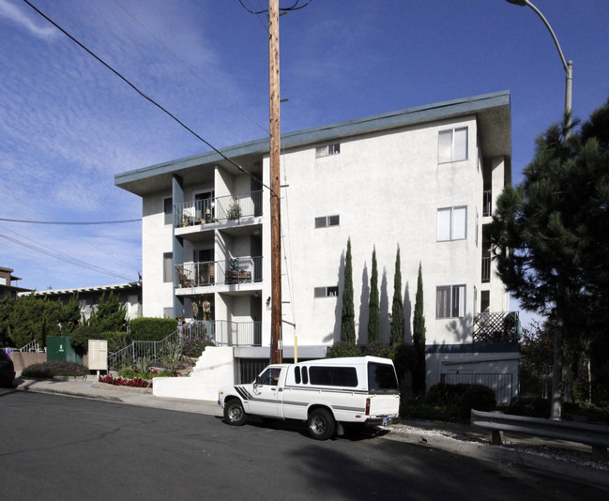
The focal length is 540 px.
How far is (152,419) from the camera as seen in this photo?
1344 centimetres

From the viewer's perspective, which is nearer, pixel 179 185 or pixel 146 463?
pixel 146 463

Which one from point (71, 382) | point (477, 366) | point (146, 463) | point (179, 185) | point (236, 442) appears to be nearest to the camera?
point (146, 463)

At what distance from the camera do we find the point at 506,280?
1077 centimetres

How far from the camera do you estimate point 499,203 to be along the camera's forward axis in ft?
35.2

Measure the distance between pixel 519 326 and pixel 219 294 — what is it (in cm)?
1288

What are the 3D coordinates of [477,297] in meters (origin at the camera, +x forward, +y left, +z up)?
(20.78, -6.69, -1.84)

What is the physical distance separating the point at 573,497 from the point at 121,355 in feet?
64.4

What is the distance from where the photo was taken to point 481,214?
22141 millimetres

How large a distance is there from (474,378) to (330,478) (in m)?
11.1

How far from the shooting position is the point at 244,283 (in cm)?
2397

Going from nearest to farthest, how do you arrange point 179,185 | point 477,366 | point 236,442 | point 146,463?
point 146,463, point 236,442, point 477,366, point 179,185

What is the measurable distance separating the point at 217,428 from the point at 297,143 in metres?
13.5

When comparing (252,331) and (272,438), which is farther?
(252,331)

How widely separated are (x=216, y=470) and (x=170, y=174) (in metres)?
20.8

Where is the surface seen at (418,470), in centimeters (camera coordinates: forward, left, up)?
(888, -188, -365)

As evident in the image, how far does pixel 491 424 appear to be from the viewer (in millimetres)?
10773

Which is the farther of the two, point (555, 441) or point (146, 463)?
point (555, 441)

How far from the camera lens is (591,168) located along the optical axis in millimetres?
9016

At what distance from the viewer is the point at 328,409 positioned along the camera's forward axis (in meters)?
11.7

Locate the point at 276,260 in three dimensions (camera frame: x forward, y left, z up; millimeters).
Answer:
(14836, 779, -273)

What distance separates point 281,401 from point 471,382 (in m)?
8.38

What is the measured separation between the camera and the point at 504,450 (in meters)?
10.2
